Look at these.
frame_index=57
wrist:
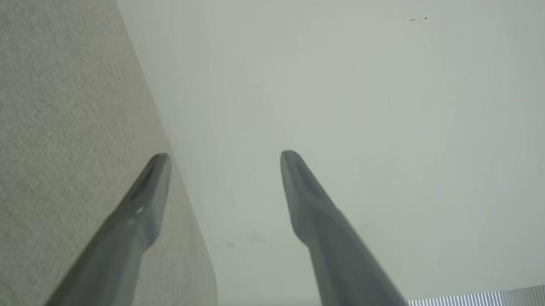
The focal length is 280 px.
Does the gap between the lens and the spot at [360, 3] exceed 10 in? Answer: yes
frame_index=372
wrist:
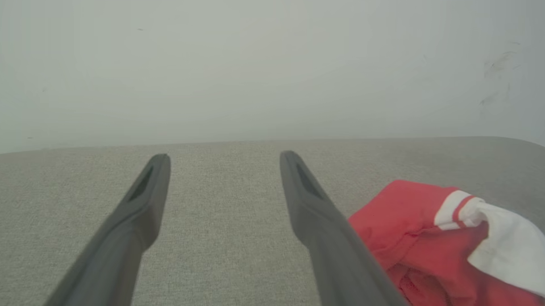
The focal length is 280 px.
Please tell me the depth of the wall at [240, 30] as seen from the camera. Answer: 21.2 in or so.
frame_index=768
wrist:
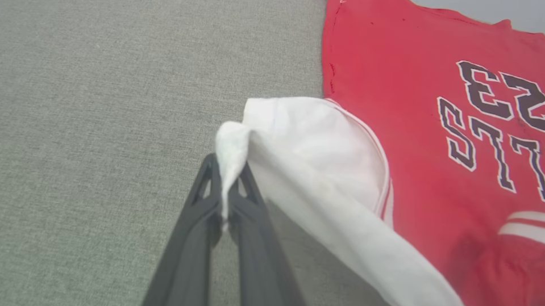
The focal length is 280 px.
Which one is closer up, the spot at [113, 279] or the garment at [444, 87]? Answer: The spot at [113, 279] is in front.
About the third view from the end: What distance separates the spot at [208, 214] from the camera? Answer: The spot at [208, 214] sits about 33.5 in away.
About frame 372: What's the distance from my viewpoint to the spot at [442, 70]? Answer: About 27.5 in from the camera.
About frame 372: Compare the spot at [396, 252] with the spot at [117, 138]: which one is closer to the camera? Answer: The spot at [396, 252] is the nearer one.
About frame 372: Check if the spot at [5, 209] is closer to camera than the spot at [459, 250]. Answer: no
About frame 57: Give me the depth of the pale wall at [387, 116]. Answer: I'd estimate 28.5 in.
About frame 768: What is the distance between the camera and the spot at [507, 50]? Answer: The spot at [507, 50] sits about 14.5 in away.
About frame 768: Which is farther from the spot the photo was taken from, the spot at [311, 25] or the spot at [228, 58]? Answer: Looks like the spot at [311, 25].
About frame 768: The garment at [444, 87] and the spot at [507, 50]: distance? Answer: About 6.7 in apart.
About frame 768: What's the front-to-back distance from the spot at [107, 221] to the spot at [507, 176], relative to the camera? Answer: by 2.9 in
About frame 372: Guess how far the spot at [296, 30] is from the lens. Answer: About 22.3 in.
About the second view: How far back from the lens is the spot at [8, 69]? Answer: The depth is 18.3 in.
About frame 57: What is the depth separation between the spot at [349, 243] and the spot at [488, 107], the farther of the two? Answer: Estimated 26.7 in.
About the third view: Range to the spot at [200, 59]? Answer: I'd say 9.5 in.
